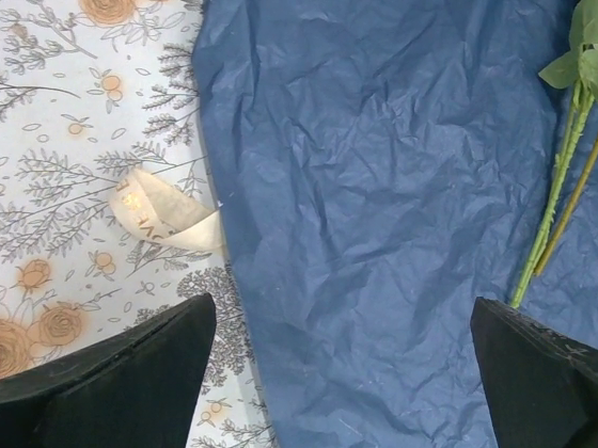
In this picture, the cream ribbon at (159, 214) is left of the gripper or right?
left

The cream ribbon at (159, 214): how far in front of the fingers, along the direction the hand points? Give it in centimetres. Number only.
14.8

